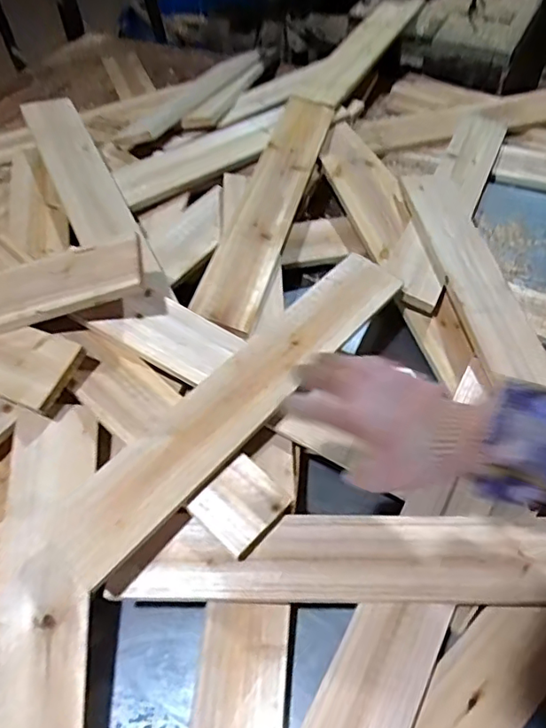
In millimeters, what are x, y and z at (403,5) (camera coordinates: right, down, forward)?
(261, -716, 1118)

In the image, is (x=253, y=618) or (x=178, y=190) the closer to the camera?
(x=253, y=618)

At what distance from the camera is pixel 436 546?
53.1cm

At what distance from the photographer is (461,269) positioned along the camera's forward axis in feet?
2.391

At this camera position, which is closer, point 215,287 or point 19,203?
point 215,287

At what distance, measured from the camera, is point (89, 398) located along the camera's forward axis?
582 millimetres

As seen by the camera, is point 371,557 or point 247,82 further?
point 247,82

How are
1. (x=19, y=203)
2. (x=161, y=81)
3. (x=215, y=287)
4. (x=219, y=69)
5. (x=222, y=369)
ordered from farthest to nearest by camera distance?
(x=161, y=81) > (x=219, y=69) > (x=19, y=203) > (x=215, y=287) > (x=222, y=369)

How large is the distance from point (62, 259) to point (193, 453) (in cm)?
26.6

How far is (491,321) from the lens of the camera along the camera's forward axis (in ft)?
2.276

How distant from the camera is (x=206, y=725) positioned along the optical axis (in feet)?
1.536

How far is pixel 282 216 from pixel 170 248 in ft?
0.528

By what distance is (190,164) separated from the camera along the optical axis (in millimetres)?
867

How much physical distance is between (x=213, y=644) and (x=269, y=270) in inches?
17.22

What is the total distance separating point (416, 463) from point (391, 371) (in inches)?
3.41

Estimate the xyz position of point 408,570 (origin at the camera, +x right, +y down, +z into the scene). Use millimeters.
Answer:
(126, 193, 522)

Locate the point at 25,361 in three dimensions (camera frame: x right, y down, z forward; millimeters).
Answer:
(-250, -2, 565)

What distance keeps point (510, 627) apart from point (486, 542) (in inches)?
2.93

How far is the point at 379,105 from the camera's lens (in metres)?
1.074

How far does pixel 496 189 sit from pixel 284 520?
684mm

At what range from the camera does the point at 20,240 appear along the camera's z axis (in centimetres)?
72.8

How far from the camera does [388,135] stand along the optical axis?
1.014 metres

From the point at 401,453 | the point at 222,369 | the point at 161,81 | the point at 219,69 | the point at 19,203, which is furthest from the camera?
the point at 161,81
